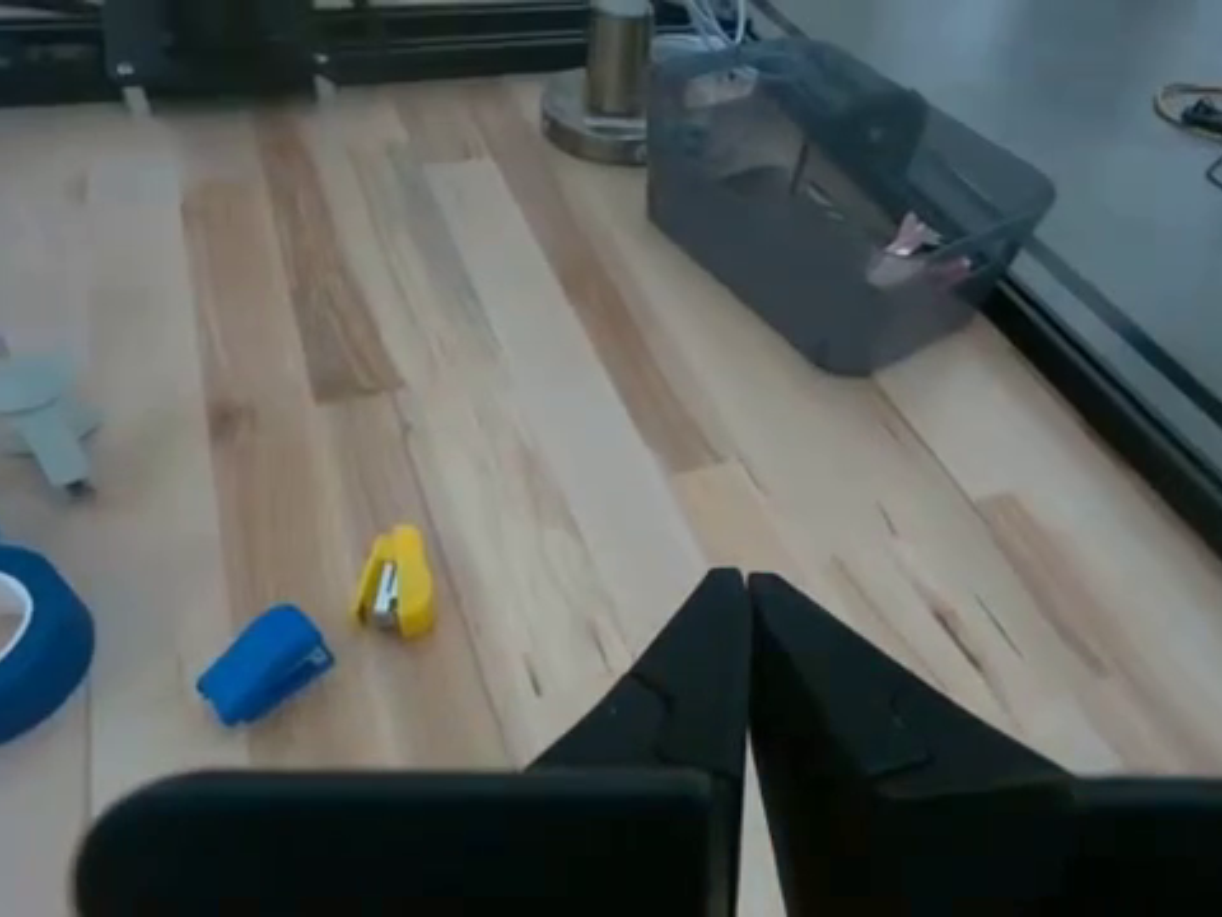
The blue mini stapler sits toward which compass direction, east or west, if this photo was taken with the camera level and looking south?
East
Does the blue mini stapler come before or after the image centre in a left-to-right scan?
Before
